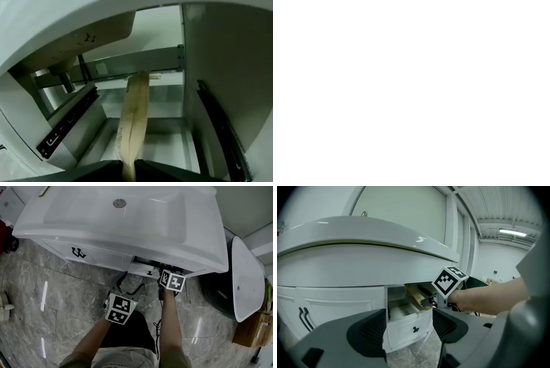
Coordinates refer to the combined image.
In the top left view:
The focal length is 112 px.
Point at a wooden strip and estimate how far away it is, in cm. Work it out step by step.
Position in the image: (134, 115)
Edges: (116, 144), (141, 146)
Span in the image = sqrt((141 - 116)^2 + (146 - 144)^2) = 25 px
True span: about 2.6 cm
Distance from the camera = focal length * true span / span in the image = 112 * 2.6 / 25 = 11.6 cm
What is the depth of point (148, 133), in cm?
36.0
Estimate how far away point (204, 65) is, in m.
0.206
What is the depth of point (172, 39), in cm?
45.2
